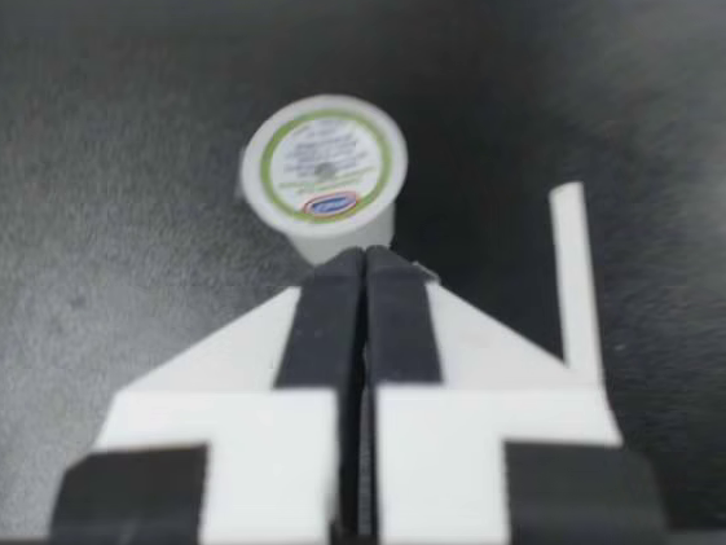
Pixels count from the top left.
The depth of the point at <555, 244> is 27.2cm.
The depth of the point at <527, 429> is 6.6cm.
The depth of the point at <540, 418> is 6.7cm.
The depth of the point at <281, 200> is 24.0cm.
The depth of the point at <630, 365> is 25.1cm.
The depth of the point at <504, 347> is 8.1cm.
